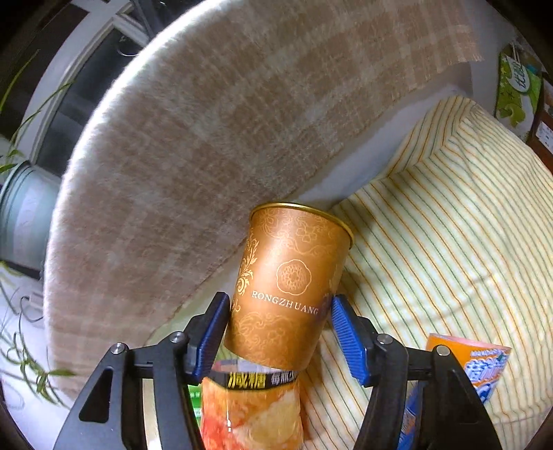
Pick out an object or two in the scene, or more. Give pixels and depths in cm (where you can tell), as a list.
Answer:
- orange-brown paper cup (290,287): 10.7 cm
- orange snack packet (484,363)

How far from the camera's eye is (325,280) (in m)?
0.11

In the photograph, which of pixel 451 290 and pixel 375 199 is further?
pixel 375 199

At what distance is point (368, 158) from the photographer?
0.14 m

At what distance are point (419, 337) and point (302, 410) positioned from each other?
9.9 cm

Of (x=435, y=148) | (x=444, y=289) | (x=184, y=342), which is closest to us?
(x=184, y=342)

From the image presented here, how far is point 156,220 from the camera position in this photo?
116 mm

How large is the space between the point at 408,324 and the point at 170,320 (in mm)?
224

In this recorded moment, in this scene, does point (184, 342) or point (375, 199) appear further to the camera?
point (375, 199)

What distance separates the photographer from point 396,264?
0.12 metres

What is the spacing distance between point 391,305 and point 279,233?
3.31 inches

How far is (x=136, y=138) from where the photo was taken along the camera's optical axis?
0.08 metres

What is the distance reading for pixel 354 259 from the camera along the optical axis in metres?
0.14

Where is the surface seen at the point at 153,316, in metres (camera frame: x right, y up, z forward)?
(-0.128, -0.084, 0.183)

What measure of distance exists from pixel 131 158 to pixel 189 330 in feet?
0.29

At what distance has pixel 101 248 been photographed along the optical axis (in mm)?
104

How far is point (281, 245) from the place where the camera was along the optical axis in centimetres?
11.3

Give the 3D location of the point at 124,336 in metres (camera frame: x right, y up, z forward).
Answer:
(-0.181, -0.121, 0.185)
